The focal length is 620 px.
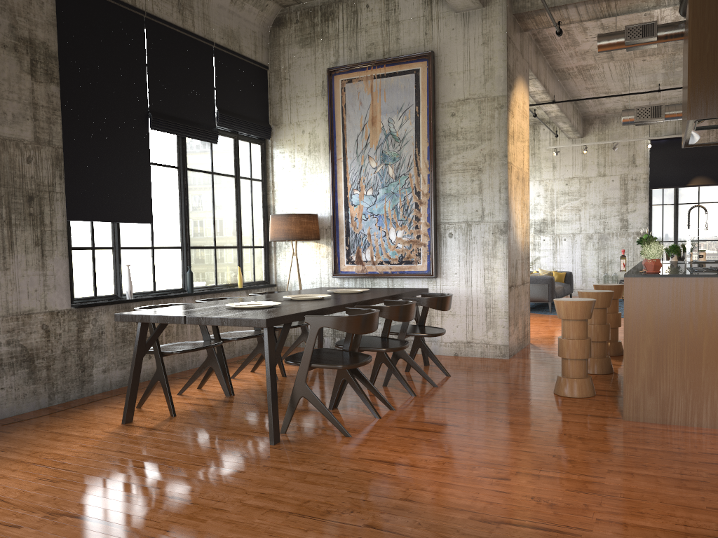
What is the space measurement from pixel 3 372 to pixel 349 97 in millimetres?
5816

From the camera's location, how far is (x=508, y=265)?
833 centimetres

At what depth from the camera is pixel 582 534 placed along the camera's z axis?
10.7 feet

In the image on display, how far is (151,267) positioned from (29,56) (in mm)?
2650

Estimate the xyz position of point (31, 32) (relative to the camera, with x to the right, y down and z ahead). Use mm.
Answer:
(-3200, -2512, 6081)

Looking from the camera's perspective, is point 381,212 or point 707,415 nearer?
point 707,415

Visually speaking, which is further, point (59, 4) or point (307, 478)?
point (59, 4)

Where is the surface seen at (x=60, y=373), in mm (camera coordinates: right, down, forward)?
(-3074, 873, 6403)

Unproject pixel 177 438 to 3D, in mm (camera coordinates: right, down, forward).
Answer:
(-1497, 1229, 5115)

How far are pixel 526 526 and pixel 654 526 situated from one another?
680 mm

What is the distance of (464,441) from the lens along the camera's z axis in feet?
15.9

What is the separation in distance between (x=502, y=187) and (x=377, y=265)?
2091 millimetres

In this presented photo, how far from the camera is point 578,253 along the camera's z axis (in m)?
18.5

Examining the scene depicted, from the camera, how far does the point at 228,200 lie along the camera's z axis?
9003 mm

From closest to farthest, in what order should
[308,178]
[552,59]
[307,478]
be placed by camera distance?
[307,478] < [308,178] < [552,59]

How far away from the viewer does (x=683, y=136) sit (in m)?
6.06

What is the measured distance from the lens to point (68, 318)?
21.3 feet

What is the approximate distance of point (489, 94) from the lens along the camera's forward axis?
828 cm

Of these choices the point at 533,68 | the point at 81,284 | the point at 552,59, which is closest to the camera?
the point at 81,284

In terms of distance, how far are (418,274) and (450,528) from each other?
18.5ft

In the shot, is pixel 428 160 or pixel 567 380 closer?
pixel 567 380

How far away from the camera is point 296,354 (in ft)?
17.9

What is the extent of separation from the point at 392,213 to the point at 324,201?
3.80 feet
